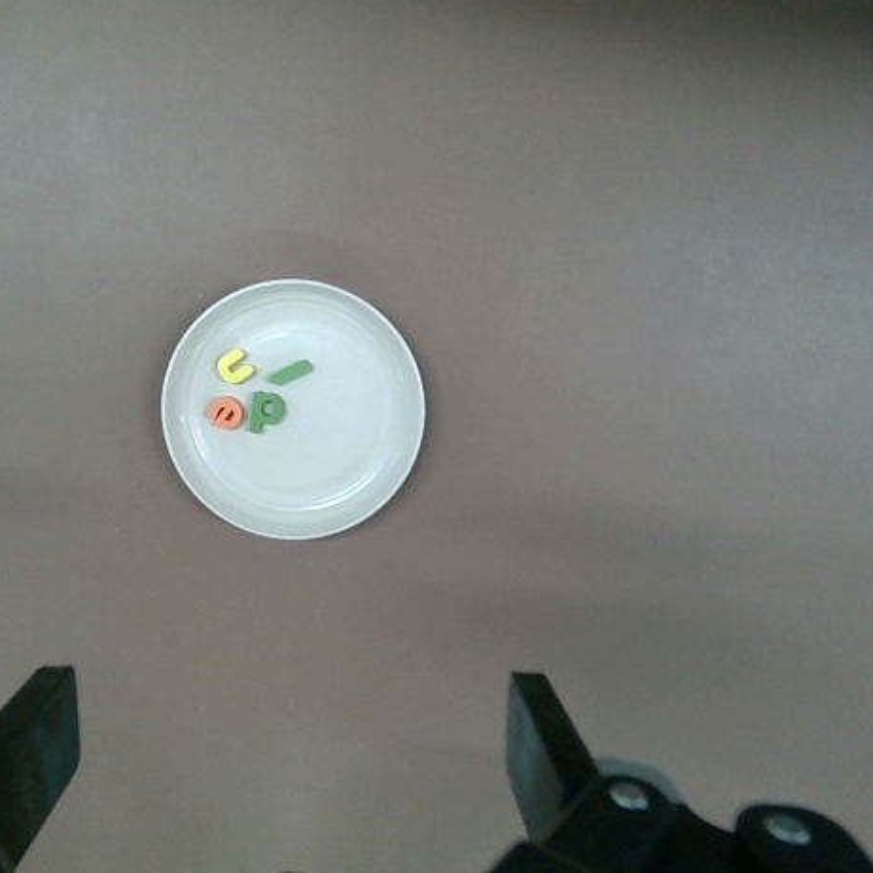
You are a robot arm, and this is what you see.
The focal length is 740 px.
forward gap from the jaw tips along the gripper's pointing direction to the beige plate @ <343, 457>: 0.417 m
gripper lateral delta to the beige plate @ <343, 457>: right by 0.012 m
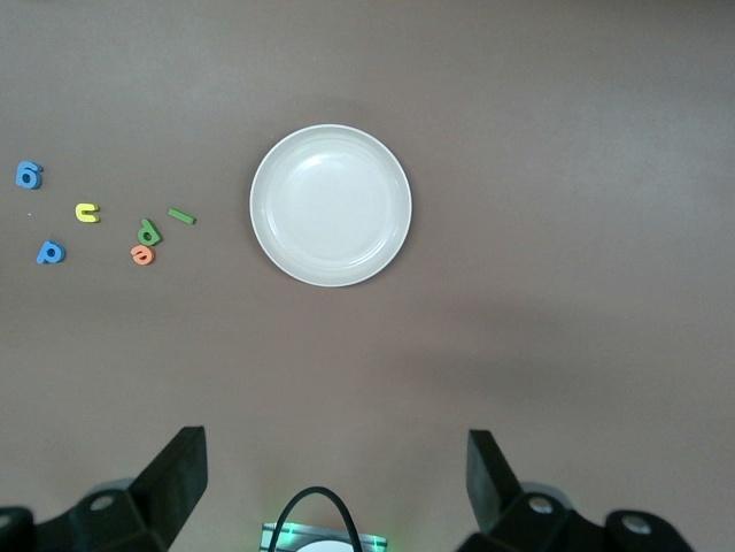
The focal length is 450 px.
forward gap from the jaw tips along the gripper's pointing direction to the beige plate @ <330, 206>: 0.419 m
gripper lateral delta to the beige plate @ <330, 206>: left by 0.037 m
